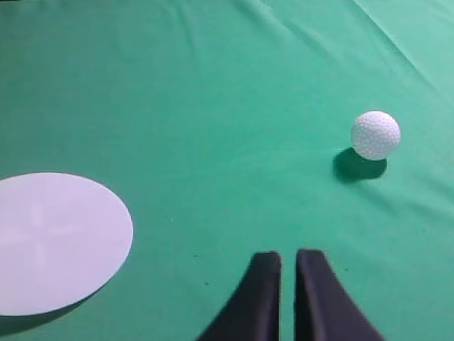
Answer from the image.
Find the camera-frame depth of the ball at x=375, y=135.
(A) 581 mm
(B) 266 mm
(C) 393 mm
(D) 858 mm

C

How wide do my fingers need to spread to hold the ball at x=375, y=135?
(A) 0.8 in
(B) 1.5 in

B

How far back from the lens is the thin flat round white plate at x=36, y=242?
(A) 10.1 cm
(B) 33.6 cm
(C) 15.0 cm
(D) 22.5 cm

B

